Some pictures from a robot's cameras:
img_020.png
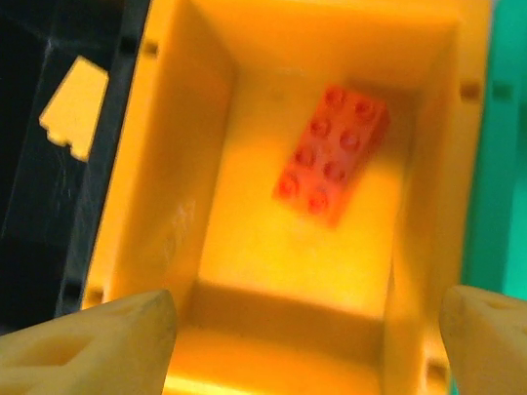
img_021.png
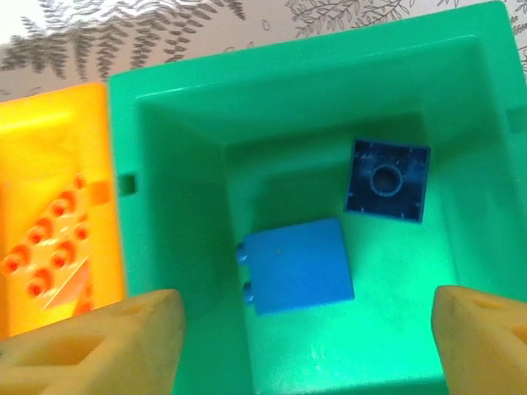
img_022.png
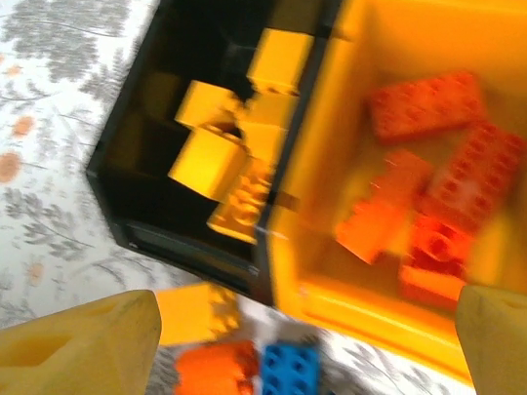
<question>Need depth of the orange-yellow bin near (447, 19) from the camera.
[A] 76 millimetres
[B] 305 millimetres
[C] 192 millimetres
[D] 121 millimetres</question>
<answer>[C]</answer>
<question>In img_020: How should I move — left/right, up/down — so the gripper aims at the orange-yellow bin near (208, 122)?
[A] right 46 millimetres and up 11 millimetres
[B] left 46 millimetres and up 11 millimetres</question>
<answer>[B]</answer>
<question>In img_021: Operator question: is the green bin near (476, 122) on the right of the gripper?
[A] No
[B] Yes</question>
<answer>[B]</answer>
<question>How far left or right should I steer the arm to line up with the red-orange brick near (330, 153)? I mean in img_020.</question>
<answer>right 12 millimetres</answer>
